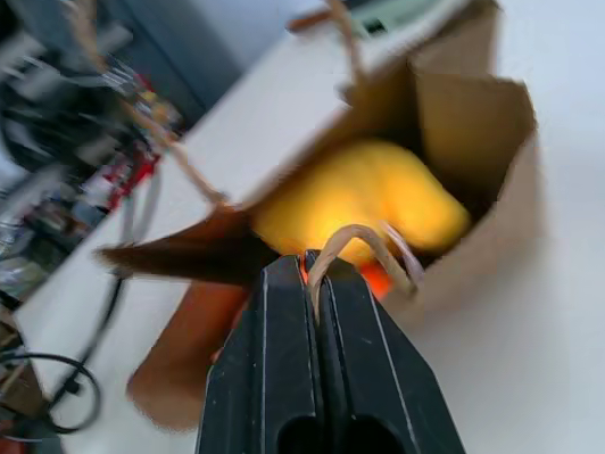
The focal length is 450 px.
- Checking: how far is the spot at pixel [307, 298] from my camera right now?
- That's 7.4 centimetres.
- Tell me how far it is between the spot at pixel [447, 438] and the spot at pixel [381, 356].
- The distance is about 1.3 centimetres.
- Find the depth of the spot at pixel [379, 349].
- 6.5 centimetres or so.
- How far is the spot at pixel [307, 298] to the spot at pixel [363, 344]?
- Roughly 1.3 centimetres in a straight line.
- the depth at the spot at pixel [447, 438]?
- About 5.7 centimetres from the camera.
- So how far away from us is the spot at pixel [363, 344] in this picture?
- Depth: 6.5 centimetres.
